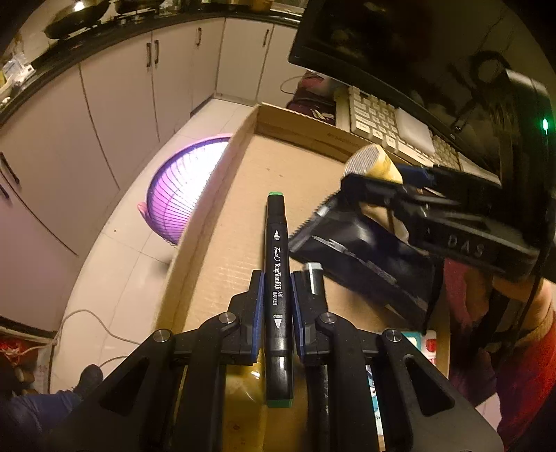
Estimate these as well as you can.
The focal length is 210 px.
Input: From where this photo was taken, how far away is pixel (x=152, y=157)? Roughly is fine. Write numbers in words.
Output: One thousand fifty-seven millimetres.
Input: From where this photo was taken, how far away is pixel (x=272, y=405)? Roughly is fine. Write numbers in words.
Output: Eighty millimetres.
Input: From where this photo was taken, how far away is pixel (x=297, y=288)? Roughly is fine. Write numbers in words.
Output: One hundred four millimetres.
Input: From where this photo was taken, how far away is pixel (x=223, y=298)? Roughly is fine. Write numbers in words.
Output: One hundred thirty-one millimetres.
Input: From where this photo was taken, how far away is pixel (x=395, y=205)? Roughly is fine. Write numbers in words.
Output: One hundred thirteen millimetres.
Input: From where this photo was taken, how far away is pixel (x=210, y=253)? Roughly is fine. Write numbers in words.
Output: One hundred forty-five millimetres.
Input: Give me the depth of pixel (x=163, y=73). Roughly is fine. Write numbers in words.
Output: Seven hundred fifty-seven millimetres.
Input: how far between pixel (x=395, y=205) and pixel (x=210, y=253)
Roughly is fine. Write numbers in words.
Output: One hundred twenty-six millimetres.
